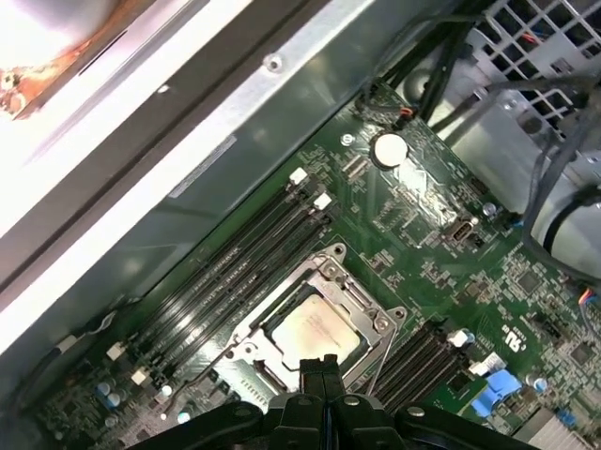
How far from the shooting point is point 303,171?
0.706ft

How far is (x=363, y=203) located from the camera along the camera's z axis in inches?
9.22

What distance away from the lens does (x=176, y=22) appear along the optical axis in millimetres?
256

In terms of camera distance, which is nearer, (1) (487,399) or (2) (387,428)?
(2) (387,428)

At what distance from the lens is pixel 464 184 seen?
0.236 meters

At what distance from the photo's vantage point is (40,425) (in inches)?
8.91

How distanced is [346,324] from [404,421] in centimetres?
12.0

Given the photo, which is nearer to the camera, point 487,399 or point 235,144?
point 235,144

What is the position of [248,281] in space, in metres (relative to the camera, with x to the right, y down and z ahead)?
(-0.031, 0.033, 0.230)

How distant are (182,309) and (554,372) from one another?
0.786 feet

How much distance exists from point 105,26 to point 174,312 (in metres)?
0.197

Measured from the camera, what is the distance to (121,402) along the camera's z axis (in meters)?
0.230

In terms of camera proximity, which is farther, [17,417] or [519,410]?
[519,410]

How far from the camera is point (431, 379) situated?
0.229 m

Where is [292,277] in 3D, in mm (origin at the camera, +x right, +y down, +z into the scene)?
(-4, 30, 230)

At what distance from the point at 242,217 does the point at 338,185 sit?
0.063 meters

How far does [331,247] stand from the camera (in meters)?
0.232

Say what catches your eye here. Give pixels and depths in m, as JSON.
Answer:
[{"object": "cpu", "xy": [315, 330], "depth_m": 0.225}, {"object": "cover", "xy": [349, 286], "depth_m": 0.227}]
